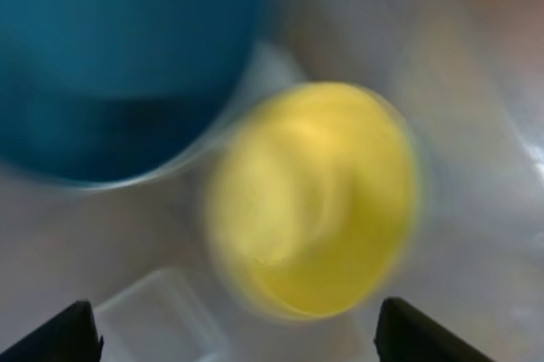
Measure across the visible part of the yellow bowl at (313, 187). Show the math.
Physical span: about 12.2 cm
Opposite edges: (225, 155), (402, 243)
Span in pixels = sqrt((402 - 225)^2 + (243 - 155)^2) = 198 px
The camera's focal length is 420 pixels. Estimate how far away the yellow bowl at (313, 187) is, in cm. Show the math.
Depth = focal length * physical span / span in pixels = 420 * 12.2 / 198 = 25.9 cm
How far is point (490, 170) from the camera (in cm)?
28.5
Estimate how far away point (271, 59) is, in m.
0.273
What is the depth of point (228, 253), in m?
0.283
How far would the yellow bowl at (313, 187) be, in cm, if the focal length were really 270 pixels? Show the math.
Depth = focal length * physical span / span in pixels = 270 * 12.2 / 198 = 16.6 cm
